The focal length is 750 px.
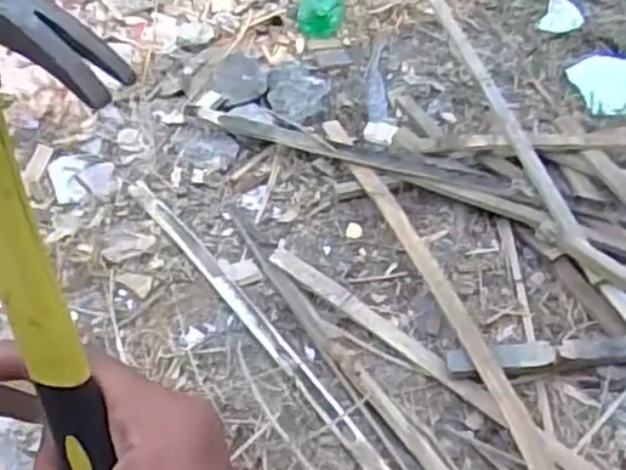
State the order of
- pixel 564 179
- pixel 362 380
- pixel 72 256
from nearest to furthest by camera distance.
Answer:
pixel 362 380
pixel 72 256
pixel 564 179

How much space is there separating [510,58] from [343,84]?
8.73 inches

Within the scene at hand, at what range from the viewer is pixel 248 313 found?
0.727m

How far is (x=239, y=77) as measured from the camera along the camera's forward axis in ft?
2.989

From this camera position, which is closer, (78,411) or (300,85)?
(78,411)

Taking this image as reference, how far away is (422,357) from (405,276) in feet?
0.340

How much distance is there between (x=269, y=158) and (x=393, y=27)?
30.7cm

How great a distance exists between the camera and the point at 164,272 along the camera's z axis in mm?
754

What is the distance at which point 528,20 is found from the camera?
1040 mm

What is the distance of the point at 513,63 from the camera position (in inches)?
39.06

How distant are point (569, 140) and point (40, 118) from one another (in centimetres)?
60.2

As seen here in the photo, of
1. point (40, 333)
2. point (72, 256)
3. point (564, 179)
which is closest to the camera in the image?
point (40, 333)

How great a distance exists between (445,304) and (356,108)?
1.089 ft

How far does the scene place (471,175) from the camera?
0.829 metres

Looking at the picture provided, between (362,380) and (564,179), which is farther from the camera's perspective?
(564,179)

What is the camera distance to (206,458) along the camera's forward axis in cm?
24.4

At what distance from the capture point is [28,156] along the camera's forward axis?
0.834 metres

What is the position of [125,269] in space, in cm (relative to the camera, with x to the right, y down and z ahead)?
(-19.2, 3.5, 75.5)

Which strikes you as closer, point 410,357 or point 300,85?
point 410,357

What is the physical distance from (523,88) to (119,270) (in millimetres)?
557

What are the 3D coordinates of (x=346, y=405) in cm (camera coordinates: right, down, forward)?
(2.9, 15.2, 67.0)

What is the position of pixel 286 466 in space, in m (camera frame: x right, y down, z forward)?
(-0.022, 0.197, 0.634)

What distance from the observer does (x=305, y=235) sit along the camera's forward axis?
81.4 centimetres
